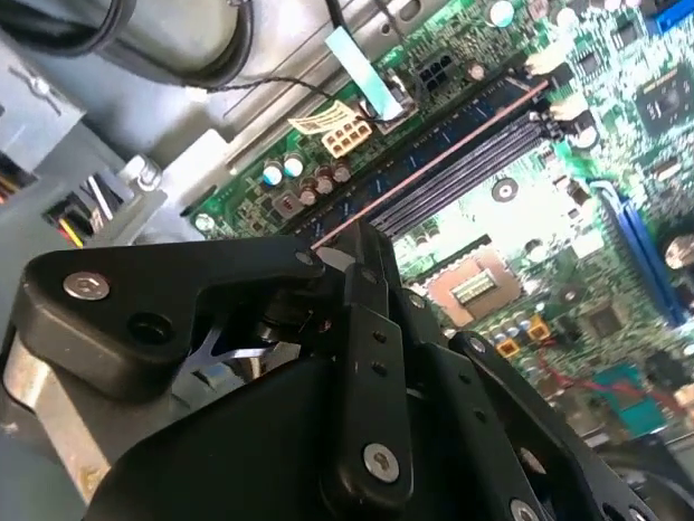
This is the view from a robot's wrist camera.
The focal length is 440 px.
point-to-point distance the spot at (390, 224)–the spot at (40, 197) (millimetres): 134
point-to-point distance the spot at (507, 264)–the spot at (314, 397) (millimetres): 167
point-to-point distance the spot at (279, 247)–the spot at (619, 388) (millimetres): 239
